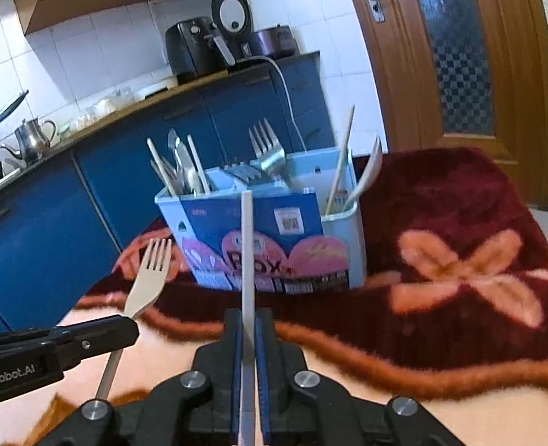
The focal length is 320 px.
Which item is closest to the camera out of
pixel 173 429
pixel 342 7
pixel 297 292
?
pixel 173 429

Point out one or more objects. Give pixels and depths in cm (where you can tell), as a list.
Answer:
- thin white stick (247, 271): 13.6 cm
- blue printed carton (260, 240)
- wooden stick (343, 157): 27.5 cm

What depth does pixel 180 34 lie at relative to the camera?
1080 millimetres

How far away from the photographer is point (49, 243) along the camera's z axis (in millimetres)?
631

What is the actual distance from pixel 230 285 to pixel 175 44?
1.20 meters

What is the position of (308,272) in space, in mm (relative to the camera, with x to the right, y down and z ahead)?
(30, 43, 276)

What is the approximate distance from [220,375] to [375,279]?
25.3cm

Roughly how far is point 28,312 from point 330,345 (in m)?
0.74

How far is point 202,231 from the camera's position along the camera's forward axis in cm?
28.3

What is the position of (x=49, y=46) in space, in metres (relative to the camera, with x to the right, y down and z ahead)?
(-0.878, -0.733, 0.895)

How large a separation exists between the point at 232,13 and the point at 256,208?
154.4 centimetres

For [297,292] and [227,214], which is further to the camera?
[297,292]

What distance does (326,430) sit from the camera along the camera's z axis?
6.0cm

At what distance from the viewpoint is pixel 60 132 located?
954 millimetres

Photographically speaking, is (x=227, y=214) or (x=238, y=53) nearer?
(x=227, y=214)

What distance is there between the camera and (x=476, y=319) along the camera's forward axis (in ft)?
0.67

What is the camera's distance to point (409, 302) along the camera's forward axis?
0.791 ft

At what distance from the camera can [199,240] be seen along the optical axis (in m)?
0.29
